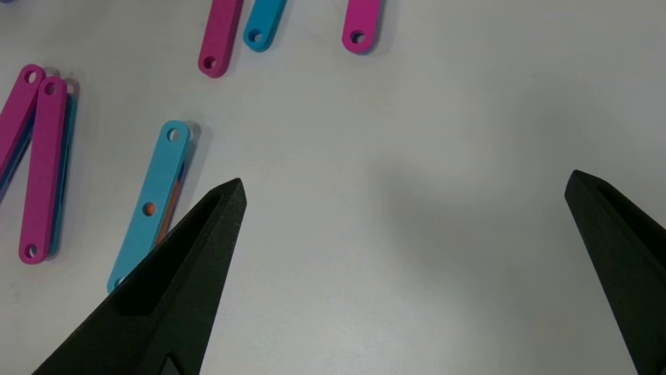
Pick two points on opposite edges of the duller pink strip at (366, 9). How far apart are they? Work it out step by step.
True size ≈ 2.1 cm
Edges: (347, 7), (380, 12)
Apparent size = sqrt((380 - 347)^2 + (12 - 7)^2) = 33 px
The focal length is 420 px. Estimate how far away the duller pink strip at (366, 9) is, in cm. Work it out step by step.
Distance from the camera = focal length * true size / apparent size = 420 * 2.1 / 33 = 26.7 cm
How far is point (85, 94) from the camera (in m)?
0.297
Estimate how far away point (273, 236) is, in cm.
26.1
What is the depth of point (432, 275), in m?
0.243
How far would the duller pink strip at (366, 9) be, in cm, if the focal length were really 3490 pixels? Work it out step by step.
Distance from the camera = focal length * true size / apparent size = 3490 * 2.1 / 33 = 222.1 cm
